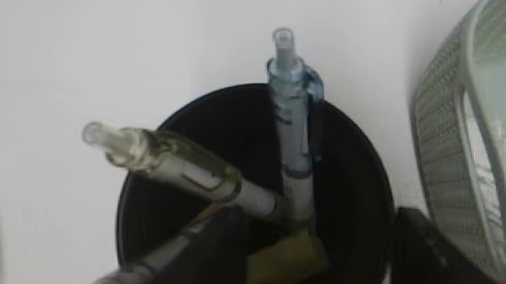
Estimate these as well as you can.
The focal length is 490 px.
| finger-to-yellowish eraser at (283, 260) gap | 7 cm |
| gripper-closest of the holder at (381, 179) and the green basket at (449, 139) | the holder |
